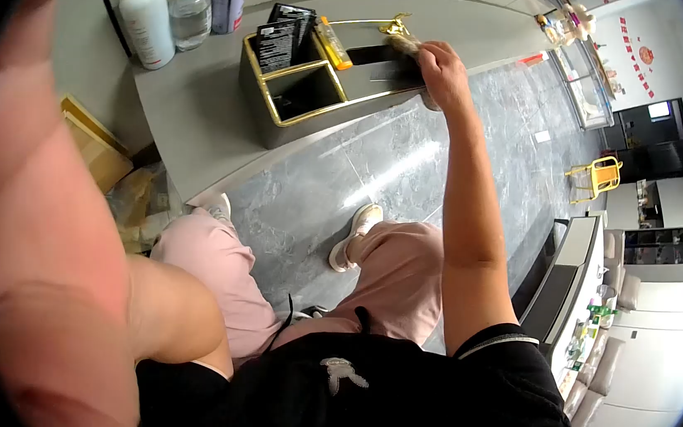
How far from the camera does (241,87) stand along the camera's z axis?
35.4 cm

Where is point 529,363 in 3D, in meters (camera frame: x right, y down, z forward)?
(0.191, 0.158, 0.175)

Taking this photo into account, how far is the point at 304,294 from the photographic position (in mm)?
784

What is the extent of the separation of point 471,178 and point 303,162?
2.021 feet

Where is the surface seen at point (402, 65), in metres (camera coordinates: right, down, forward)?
(0.101, -0.249, 0.370)

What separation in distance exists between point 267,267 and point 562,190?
2863 mm

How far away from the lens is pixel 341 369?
241mm

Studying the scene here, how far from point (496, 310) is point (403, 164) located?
815 millimetres

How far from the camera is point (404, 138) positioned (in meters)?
0.990

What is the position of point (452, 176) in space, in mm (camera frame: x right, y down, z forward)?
(152, -50, 324)

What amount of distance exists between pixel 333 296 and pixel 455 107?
0.718 meters

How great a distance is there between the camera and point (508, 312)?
23.0 cm

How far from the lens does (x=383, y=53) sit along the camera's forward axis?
0.376 meters

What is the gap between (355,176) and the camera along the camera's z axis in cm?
90.6

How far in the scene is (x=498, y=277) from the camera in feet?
0.879

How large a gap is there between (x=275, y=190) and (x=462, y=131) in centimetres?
61.0

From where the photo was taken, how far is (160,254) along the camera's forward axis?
0.239 metres

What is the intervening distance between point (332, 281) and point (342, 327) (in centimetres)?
42.4
